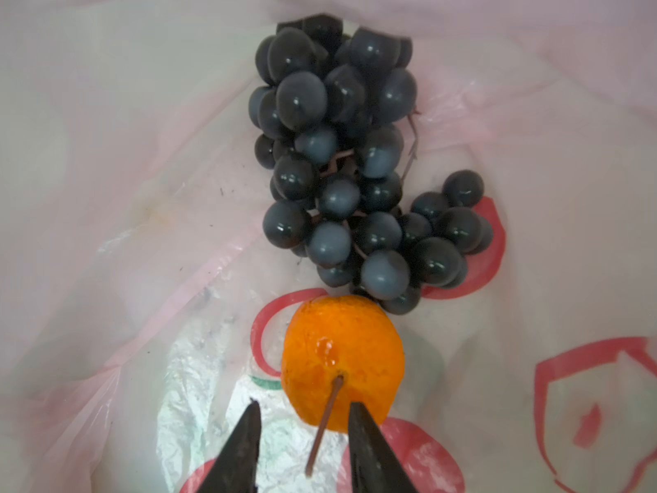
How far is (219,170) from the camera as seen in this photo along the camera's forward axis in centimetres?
16.0

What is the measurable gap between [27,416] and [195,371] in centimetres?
10.6

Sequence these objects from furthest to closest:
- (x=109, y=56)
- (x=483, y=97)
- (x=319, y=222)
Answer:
(x=109, y=56) > (x=483, y=97) > (x=319, y=222)

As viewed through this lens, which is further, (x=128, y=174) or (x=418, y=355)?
(x=128, y=174)

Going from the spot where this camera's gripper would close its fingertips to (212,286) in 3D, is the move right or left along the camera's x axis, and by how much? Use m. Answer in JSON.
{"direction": "left", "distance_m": 0.057}

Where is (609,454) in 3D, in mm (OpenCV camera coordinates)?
(122, 85, 128)

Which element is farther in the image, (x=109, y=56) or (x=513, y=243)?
(x=109, y=56)

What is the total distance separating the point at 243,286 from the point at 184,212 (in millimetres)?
56

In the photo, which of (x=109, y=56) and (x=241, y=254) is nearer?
(x=241, y=254)

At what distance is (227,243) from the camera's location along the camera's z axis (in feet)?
0.50

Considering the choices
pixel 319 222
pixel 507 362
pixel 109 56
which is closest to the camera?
pixel 319 222

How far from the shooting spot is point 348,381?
0.10 metres

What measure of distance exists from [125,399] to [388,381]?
5.66 inches

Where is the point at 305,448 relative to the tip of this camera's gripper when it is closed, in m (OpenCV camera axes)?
(-0.004, 0.039, 0.040)

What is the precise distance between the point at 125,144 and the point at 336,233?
15.6 centimetres

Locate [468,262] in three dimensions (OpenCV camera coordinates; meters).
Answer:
(0.069, 0.008, 0.144)

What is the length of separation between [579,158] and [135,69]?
263mm

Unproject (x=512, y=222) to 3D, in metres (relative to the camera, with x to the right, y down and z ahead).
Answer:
(0.091, -0.011, 0.147)

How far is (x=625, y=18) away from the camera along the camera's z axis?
0.530ft

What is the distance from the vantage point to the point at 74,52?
0.18 meters

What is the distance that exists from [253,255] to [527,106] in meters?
0.16

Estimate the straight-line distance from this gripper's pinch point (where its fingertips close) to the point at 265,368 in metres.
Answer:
0.05

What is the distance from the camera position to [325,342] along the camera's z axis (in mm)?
98

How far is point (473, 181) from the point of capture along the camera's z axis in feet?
0.44

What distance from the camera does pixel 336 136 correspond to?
109 millimetres

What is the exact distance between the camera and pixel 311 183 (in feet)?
0.35

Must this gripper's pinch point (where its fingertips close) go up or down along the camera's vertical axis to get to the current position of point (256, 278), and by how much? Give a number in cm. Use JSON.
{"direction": "up", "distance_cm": 3.8}
